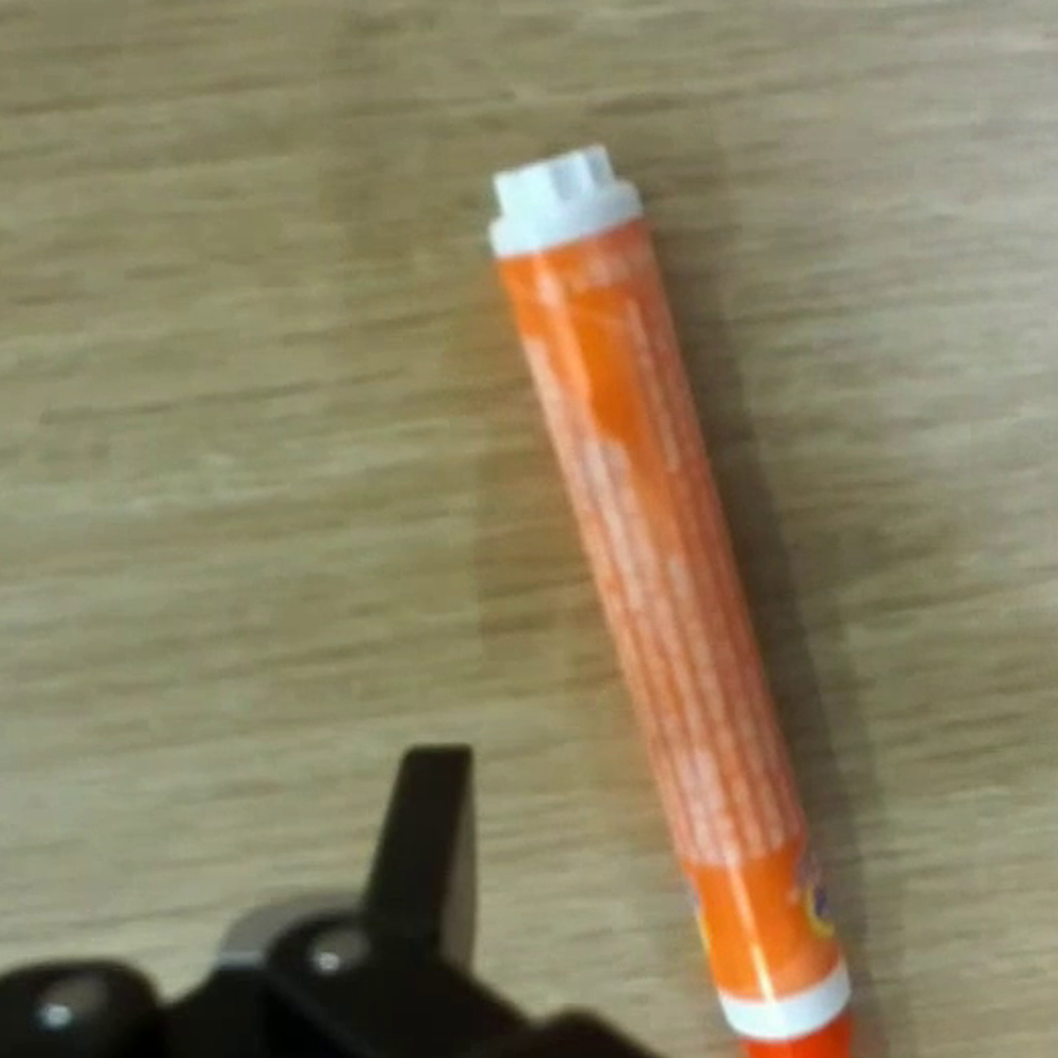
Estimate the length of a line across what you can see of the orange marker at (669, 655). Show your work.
Real size ~ 1.5 cm
Endpoints: (621, 669), (754, 631)
Size in the image = sqrt((754 - 621)**2 + (669 - 631)**2) = 138 px
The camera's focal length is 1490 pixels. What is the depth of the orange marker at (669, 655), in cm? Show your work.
Distance from the camera = focal length * real size / size in the image = 1490 * 1.5 / 138 = 16.2 cm
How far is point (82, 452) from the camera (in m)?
0.166
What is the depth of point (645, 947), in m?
0.193
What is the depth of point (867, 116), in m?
0.162
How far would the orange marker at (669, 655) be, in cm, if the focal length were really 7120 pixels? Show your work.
Distance from the camera = focal length * real size / size in the image = 7120 * 1.5 / 138 = 77.4 cm
